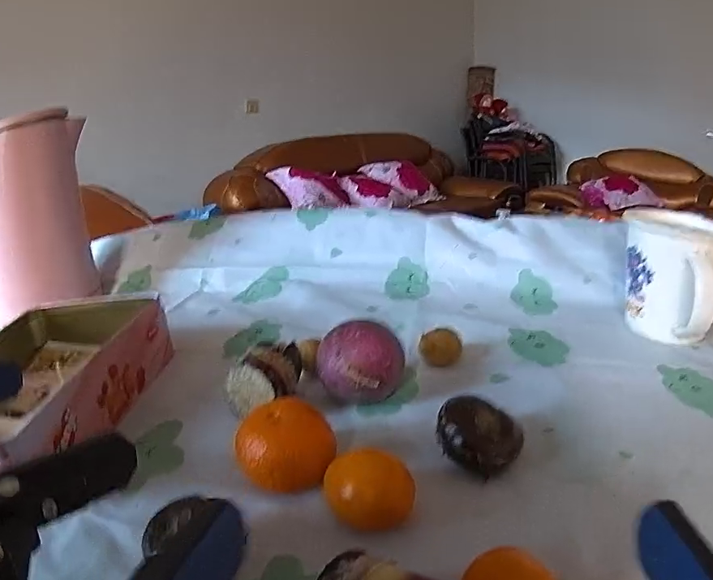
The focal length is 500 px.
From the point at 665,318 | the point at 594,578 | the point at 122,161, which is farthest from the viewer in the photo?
the point at 122,161

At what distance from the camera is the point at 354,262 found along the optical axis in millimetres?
514

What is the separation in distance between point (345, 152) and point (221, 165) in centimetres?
83.1

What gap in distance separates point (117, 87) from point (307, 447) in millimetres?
2773

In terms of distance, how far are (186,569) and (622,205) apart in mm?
3520

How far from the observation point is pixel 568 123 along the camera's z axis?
401.2 cm

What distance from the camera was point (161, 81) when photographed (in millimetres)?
2523

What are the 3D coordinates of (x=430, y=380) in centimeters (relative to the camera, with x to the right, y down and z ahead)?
(4.6, 5.7, 30.9)

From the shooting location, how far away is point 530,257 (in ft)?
1.527

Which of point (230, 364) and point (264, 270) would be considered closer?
point (230, 364)

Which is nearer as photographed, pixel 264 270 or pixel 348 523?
pixel 348 523

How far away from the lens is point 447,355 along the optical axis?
0.322 m

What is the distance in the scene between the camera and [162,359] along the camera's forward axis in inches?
13.95

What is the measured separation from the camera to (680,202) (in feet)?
9.788

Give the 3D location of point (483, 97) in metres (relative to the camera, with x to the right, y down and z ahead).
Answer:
(1.104, -1.817, 4.277)

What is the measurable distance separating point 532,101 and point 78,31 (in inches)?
147.06

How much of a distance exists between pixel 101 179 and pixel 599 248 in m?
2.592

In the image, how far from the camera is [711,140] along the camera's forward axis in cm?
317.3

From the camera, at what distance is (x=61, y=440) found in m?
0.224

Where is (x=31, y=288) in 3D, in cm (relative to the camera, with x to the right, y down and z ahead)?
(-35.2, -1.5, 45.3)

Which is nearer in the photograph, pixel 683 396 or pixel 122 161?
pixel 683 396

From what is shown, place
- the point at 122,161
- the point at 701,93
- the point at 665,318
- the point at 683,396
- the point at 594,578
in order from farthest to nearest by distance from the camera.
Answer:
the point at 701,93, the point at 122,161, the point at 665,318, the point at 683,396, the point at 594,578

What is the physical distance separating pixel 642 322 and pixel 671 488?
0.195 m
